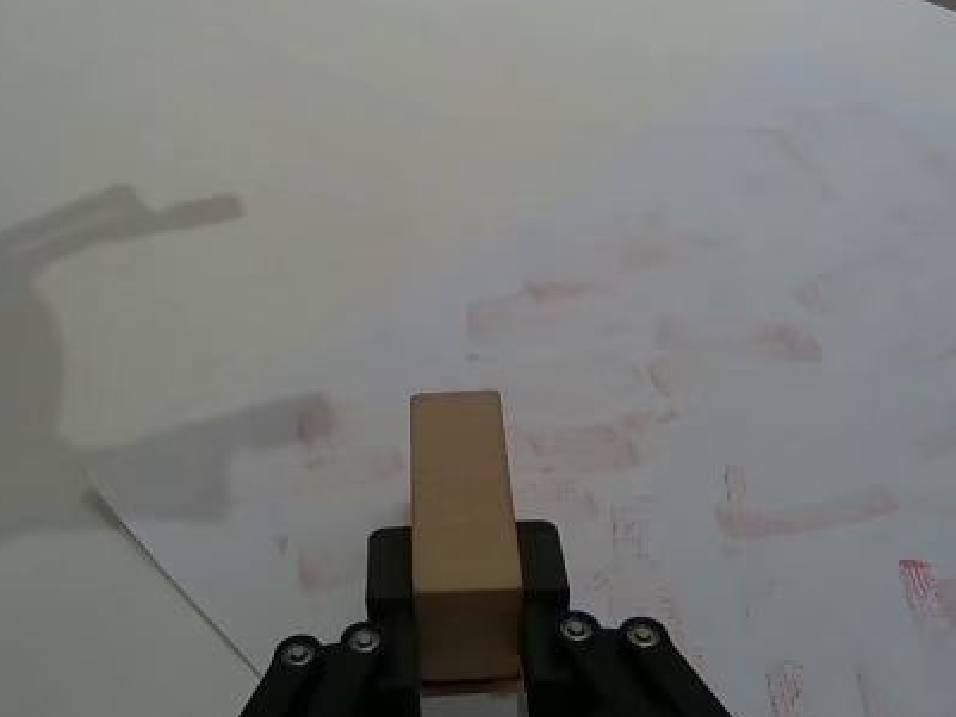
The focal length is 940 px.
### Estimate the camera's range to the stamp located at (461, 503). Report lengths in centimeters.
about 15.8 cm

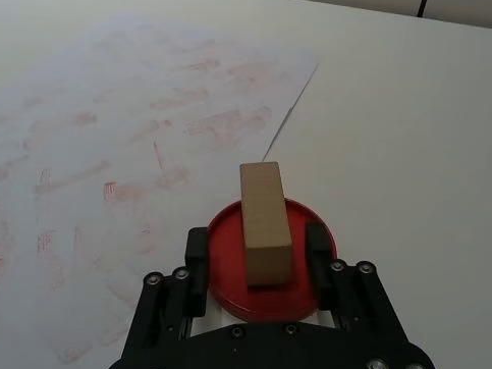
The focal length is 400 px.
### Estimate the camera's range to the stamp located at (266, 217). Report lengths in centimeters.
about 16.0 cm

